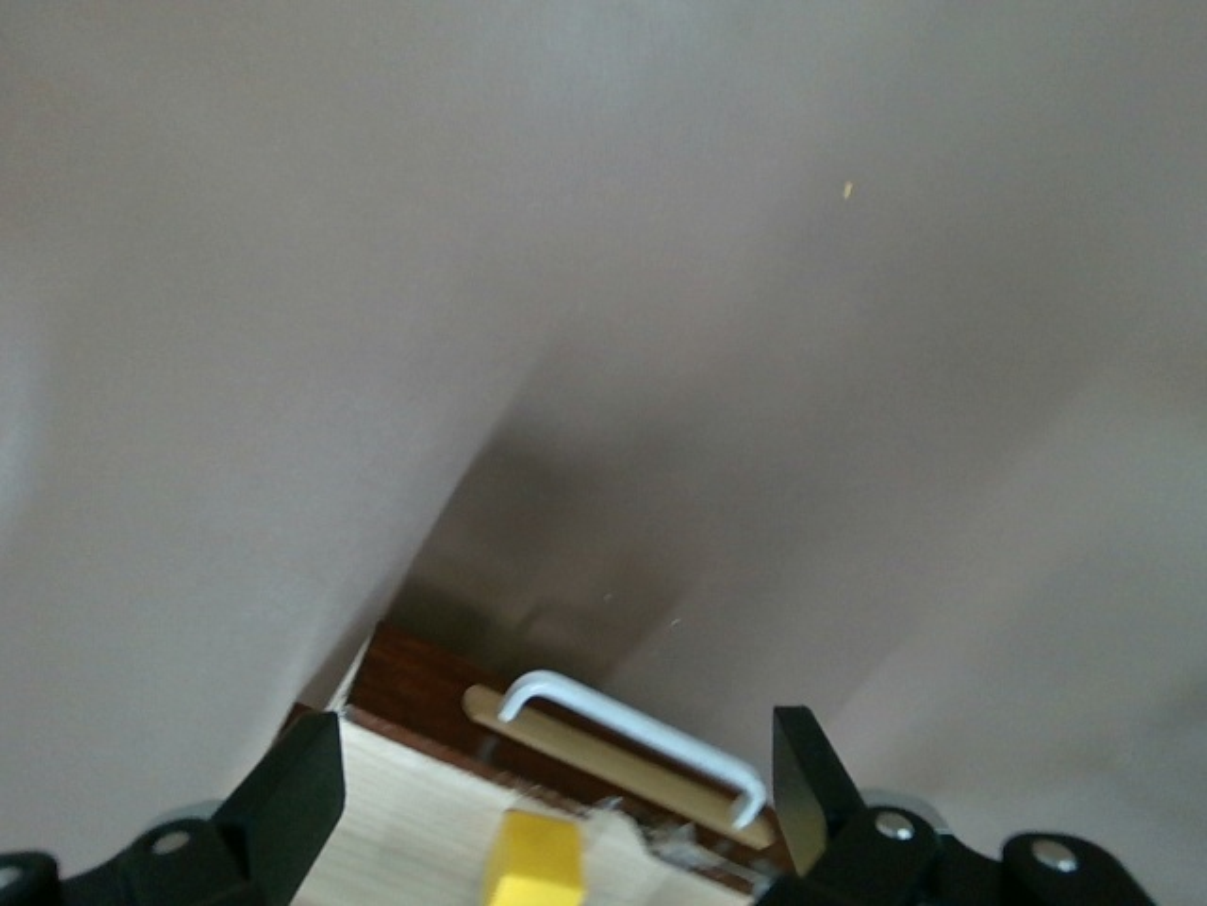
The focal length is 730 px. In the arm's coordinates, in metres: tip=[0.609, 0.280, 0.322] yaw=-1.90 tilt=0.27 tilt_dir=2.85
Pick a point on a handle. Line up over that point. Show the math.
Handle: pixel (642, 723)
Where the gripper would land: (579, 358)
Offset right in the picture: about 0.032 m
Offset up in the picture: about -0.175 m
Picture right, in the arm's axes = (cos(yaw), sin(yaw)) = (cos(-1.90), sin(-1.90)) = (-0.323, -0.946)
Picture up, in the arm's axes = (-sin(yaw), cos(yaw)) = (0.946, -0.323)
Move = offset right * picture right + offset up * picture up = 0.032 * (-0.323, -0.946) + (-0.175) * (0.946, -0.323) = (-0.176, 0.026) m
Goal = tip + move = (0.609, 0.280) + (-0.176, 0.026) = (0.433, 0.306) m
Length of the move = sqrt((-0.176)^2 + 0.026^2) = 0.178 m
Already lined up (within 0.02 m)? 0.178 >= 0.02, so no
